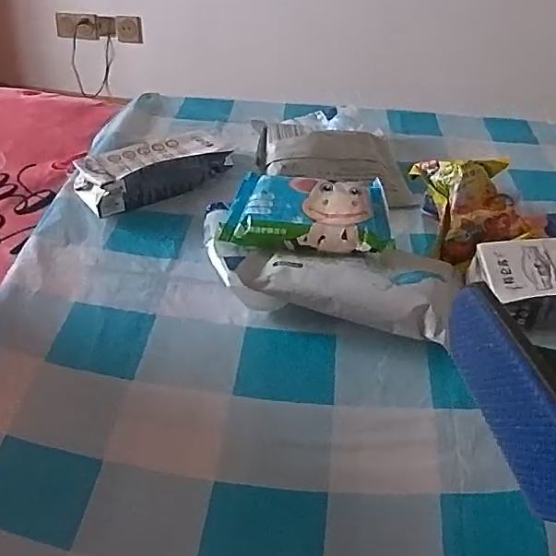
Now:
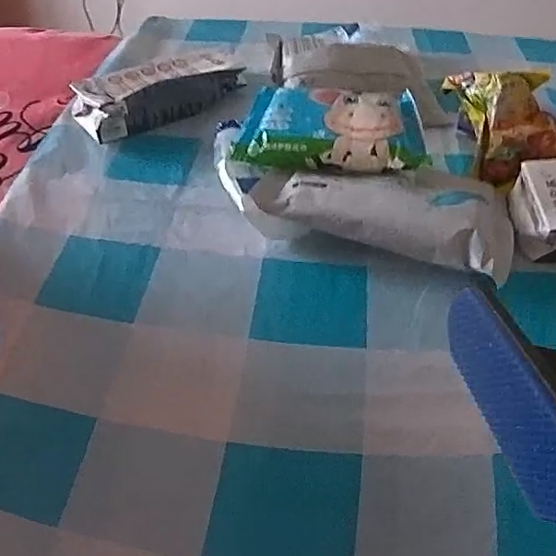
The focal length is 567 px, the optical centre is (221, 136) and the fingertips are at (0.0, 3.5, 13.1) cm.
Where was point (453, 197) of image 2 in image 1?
[413, 276]
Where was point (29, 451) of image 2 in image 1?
[41, 486]
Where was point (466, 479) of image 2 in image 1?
[417, 513]
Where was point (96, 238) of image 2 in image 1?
[98, 305]
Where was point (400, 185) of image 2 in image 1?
[367, 266]
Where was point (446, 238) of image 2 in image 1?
[405, 312]
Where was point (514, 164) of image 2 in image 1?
[471, 245]
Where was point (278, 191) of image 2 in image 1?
[259, 269]
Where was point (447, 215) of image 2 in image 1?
[407, 292]
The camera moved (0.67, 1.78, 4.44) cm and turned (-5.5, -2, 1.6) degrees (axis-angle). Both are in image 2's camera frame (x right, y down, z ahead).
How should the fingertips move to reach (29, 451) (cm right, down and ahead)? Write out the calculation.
In image 1: (41, 486)
Lens distortion: large, but it mostly cancels out here
Without the rotation = (41, 486) rotated by (5.5, 2, -1.6) degrees = (80, 416)
Disparity in x = 80 - 29 = 51 px
Pixels from centre = 80 - 221 = -141 px
Depth = (focal length * move right - pixels from centre * move ahead) / disparity = (567 * 0.67 - (-141) * 4.44) / 51 = (379.89 - (-626.04)) / 51 = 1005.93 / 51 = 19.7 cm
Right of the camera ~ -7.9 cm
Down from the camera ~ 12.9 cm
From the fingertips = (right, down, depth) - fingertips = (-7.9, 12.9, 19.7) - (0.0, 3.5, 13.1) = (-7.9, 9.4, 6.6) cm
Between the fingers? no
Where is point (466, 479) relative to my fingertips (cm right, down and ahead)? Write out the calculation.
In image 1: (417, 513)
Lens distortion: too large to triangulate
Estimated depth ~ 18.2 cm
Right of the camera ~ 9.9 cm
Down from the camera ~ 13.8 cm
From the fingertips = (right, down, depth) - fingertips = (9.9, 13.8, 18.2) - (0.0, 3.5, 13.1) = (9.9, 10.3, 5.1) cm
Between the fingers? no
